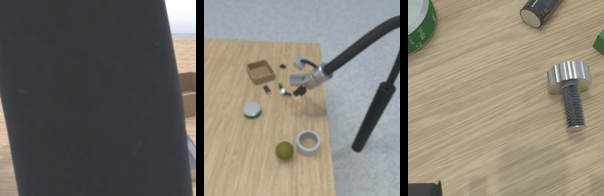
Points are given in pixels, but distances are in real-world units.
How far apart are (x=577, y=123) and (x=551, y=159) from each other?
41 millimetres

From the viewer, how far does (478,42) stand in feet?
0.97

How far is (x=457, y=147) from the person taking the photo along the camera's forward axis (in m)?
0.26

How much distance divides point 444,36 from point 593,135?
178 millimetres

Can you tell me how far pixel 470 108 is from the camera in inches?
10.69

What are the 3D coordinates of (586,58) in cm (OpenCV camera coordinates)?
(8.0, -4.0, 28.5)

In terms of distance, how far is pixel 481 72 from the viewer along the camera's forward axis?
28.4 centimetres

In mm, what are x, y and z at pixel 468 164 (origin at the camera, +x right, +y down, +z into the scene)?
(-33, 58, 254)

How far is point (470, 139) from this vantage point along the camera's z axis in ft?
0.86

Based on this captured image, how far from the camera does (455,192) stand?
0.808 ft

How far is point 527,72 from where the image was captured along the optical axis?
28.2 cm

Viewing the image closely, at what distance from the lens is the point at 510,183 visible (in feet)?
0.81

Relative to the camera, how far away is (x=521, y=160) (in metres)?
0.25

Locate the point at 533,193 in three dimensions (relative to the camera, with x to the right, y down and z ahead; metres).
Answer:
(0.023, 0.081, 0.243)
